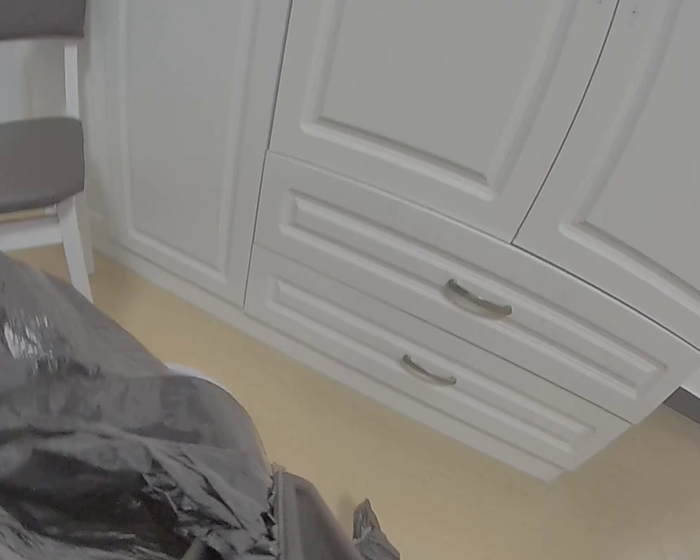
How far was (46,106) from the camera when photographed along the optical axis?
643 mm

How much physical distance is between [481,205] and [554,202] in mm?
100

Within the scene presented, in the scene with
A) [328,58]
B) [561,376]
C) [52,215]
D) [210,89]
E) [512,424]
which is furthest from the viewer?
[512,424]

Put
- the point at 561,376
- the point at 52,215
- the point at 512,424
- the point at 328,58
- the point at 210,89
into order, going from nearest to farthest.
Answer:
the point at 52,215
the point at 328,58
the point at 210,89
the point at 561,376
the point at 512,424

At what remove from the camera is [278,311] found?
746 millimetres

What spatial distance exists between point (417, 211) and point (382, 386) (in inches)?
15.29

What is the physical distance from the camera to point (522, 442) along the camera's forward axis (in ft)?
2.297

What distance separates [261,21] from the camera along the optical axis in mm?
457

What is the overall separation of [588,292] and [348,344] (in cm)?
43.2

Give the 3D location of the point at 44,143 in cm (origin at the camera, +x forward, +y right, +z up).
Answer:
(43.5, -48.3, 23.5)

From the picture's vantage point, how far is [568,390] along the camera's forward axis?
0.605 metres

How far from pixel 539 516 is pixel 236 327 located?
813mm

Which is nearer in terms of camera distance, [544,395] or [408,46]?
[408,46]

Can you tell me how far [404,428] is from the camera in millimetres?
762

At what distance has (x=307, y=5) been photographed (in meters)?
0.433

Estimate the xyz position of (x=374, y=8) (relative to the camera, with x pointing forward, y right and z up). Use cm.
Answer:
(41.6, 4.8, 35.1)

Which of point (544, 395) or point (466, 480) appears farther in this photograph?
point (466, 480)

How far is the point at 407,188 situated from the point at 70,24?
0.685 m

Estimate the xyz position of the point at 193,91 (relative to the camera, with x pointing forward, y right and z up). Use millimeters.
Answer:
(545, -256, 330)

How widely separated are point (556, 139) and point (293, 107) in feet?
1.200

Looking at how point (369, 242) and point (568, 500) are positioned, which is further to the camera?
point (568, 500)

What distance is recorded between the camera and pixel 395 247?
585mm

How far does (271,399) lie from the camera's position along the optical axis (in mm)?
715
